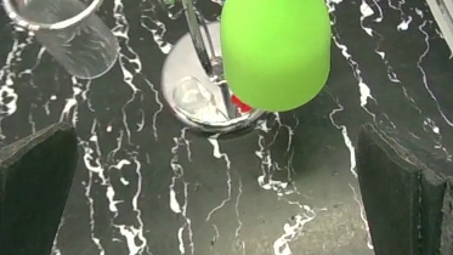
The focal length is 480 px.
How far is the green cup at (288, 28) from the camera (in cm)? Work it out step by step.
Physical span ≈ 7.4 cm
Opposite edges: (221, 33), (329, 26)
Apparent span = √((329 - 221)² + (33 - 26)²) = 108 px
Depth = focal length × physical span / apparent span = 480 × 7.4 / 108 = 32.9 cm
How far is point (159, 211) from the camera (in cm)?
51.4
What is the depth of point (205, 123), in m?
0.530
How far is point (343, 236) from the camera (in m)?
0.477
